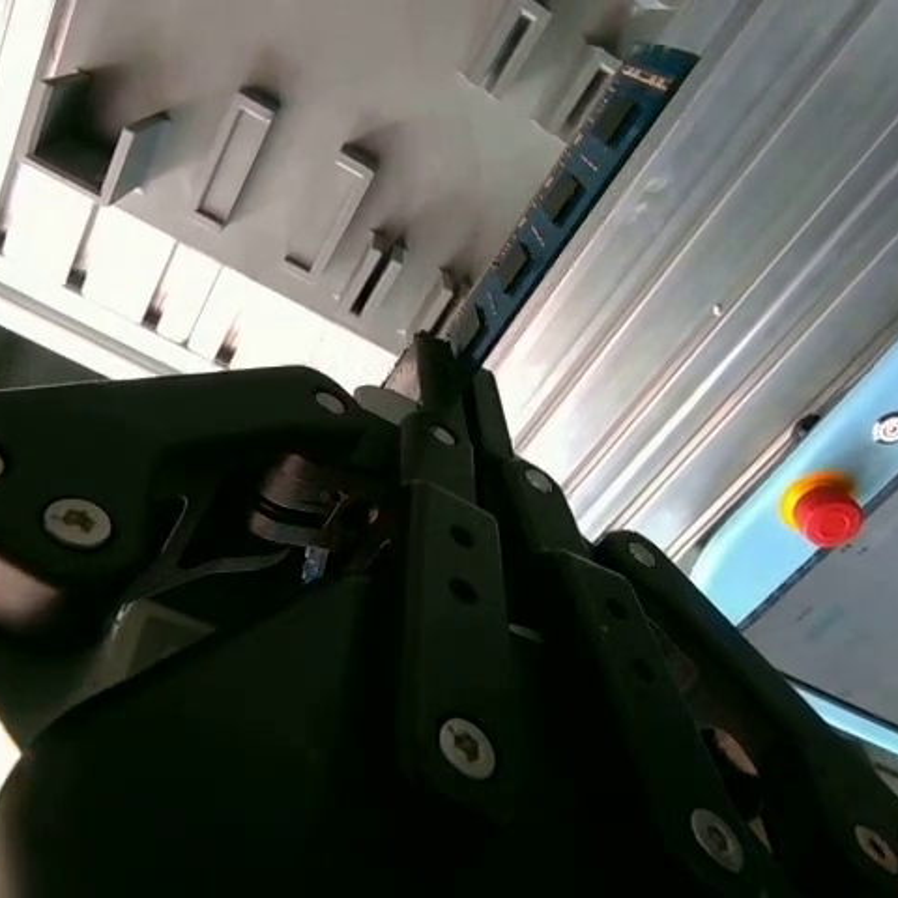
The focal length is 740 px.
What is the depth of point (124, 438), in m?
0.089
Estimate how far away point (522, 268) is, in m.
0.149
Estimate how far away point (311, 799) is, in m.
0.062
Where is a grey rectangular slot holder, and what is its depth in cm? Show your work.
Position in the image: (247, 122)
Endpoints: (203, 223), (259, 93)
Apparent size = sqrt((259 - 203)**2 + (223 - 93)**2) = 142 px
Real size ~ 5.9 cm
Depth = focal length * real size / apparent size = 740 * 5.9 / 142 = 30.7 cm
